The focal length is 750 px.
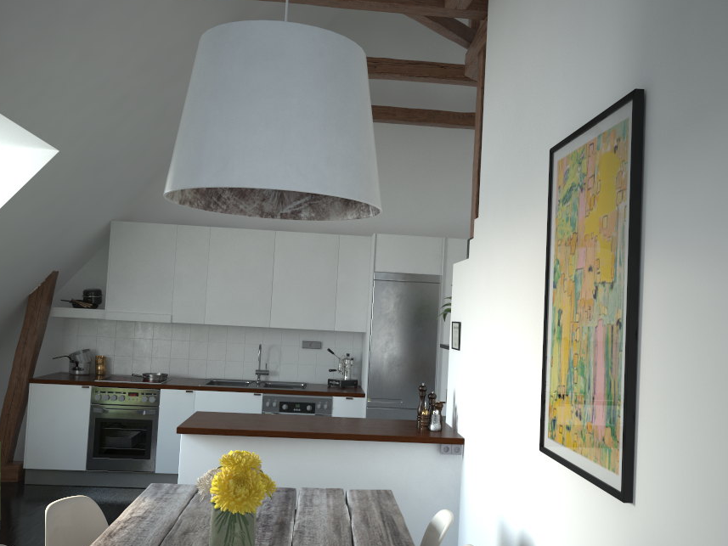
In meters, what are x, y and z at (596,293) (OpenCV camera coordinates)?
(0.74, 0.07, 2.39)

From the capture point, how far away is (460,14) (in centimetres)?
462

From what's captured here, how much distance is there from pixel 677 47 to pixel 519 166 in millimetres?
1570

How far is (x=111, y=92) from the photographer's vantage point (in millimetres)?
4946

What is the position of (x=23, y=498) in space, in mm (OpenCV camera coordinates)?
(-2737, 1817, 6106)

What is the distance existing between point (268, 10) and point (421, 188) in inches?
95.1

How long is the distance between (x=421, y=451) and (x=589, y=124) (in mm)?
2542

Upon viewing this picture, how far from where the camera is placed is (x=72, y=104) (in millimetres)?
4642

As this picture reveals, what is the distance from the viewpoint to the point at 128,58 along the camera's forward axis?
476 centimetres

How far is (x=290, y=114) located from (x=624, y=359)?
3.89 feet

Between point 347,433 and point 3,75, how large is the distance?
2.65m

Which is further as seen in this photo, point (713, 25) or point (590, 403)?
point (590, 403)

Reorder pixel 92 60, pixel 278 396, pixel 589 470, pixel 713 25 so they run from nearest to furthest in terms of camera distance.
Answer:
1. pixel 713 25
2. pixel 589 470
3. pixel 92 60
4. pixel 278 396

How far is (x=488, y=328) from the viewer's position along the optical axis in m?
3.99

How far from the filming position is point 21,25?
11.9 ft

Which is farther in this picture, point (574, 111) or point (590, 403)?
point (574, 111)

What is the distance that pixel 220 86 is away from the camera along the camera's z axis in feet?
7.24

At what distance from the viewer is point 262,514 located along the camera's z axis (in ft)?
10.1

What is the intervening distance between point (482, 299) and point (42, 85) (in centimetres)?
270

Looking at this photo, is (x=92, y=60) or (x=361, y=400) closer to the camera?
(x=92, y=60)

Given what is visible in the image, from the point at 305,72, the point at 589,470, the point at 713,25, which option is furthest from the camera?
the point at 589,470

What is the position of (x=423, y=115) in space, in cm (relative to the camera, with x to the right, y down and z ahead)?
(57, -152, 723)

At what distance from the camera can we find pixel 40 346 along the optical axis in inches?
270
